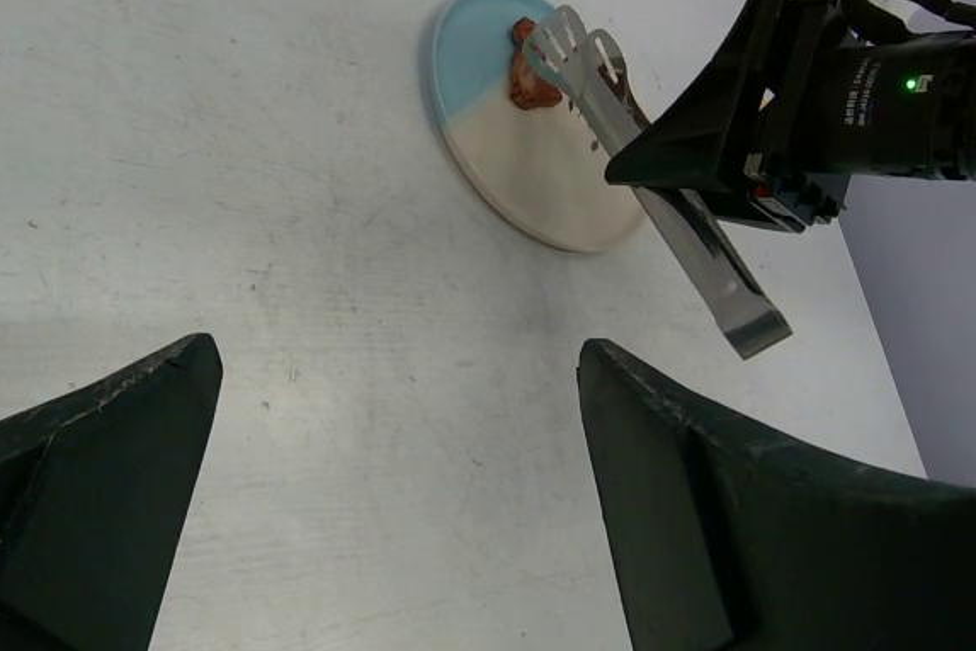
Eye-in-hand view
1. The food: move left or right to align with the gripper? Format: JSON
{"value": "left"}
2. To line up with the cream-and-light-blue plate seen at 536,164, does the gripper go right or left? Format: JSON
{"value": "right"}
